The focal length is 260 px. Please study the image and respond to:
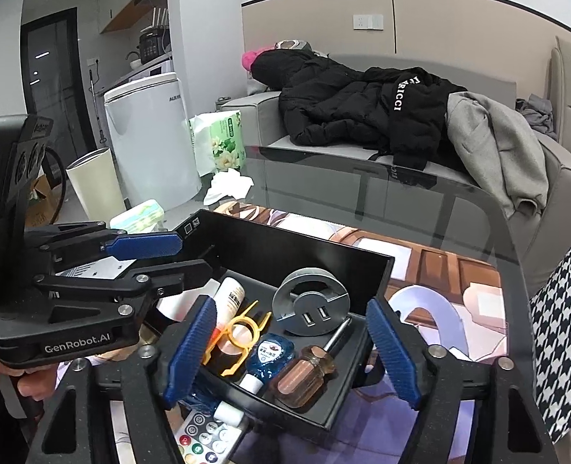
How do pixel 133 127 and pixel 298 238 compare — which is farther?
pixel 133 127

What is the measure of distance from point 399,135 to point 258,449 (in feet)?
2.487

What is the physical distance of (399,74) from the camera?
2.143 ft

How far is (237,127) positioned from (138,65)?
6.041 feet

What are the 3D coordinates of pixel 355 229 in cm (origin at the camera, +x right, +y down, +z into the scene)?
(8.7, -0.3, 31.3)

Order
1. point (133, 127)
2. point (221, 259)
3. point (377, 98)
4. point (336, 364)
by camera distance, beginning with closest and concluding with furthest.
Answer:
point (336, 364)
point (221, 259)
point (133, 127)
point (377, 98)

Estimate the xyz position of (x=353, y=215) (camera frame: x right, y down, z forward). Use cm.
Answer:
(9.4, -2.3, 34.4)

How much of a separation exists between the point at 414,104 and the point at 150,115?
666mm

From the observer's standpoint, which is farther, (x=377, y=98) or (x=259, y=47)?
(x=259, y=47)

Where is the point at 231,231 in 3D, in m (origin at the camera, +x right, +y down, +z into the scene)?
(-0.048, 0.000, 0.228)

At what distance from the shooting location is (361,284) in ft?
0.610

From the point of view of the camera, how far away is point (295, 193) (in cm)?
41.2

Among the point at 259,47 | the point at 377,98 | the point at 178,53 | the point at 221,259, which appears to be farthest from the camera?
the point at 259,47

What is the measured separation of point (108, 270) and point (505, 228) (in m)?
0.584

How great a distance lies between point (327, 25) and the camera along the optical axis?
3.653 feet

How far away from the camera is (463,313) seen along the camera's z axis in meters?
0.192

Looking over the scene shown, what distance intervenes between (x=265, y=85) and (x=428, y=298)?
4.268 feet

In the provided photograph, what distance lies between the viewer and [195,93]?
4.286 feet

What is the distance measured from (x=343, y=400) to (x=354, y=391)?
80 mm

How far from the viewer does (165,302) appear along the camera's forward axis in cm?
16.1

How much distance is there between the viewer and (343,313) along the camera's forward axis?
187 millimetres

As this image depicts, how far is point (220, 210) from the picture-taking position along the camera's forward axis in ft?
1.236
